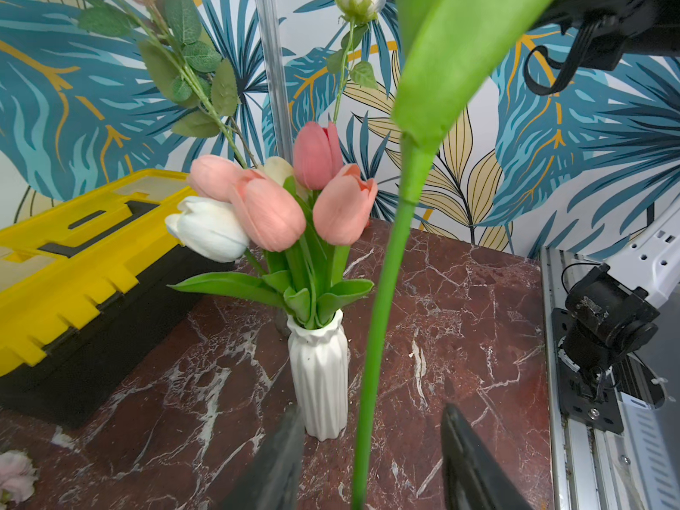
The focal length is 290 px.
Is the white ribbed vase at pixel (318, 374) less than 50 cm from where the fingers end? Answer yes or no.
yes
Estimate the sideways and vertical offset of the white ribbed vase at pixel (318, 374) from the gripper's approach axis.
left: 5.0 cm, then down: 14.0 cm
